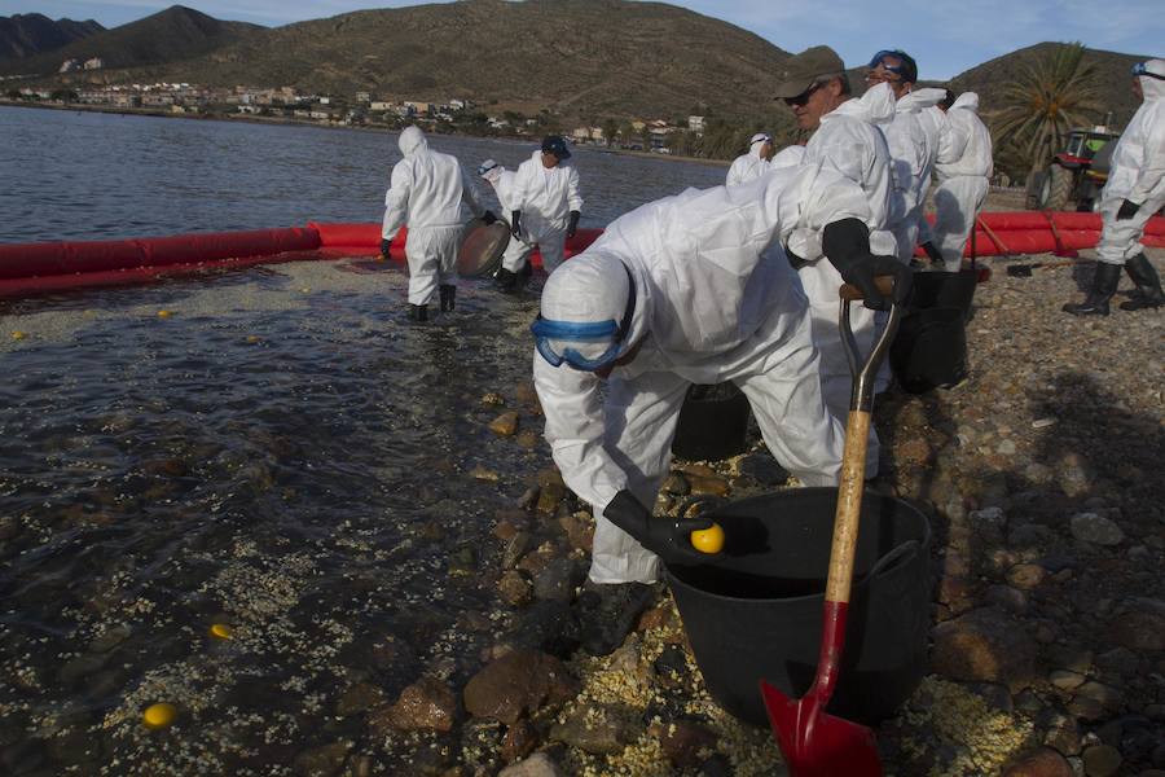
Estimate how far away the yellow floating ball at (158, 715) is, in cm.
235.9
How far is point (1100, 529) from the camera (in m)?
3.177
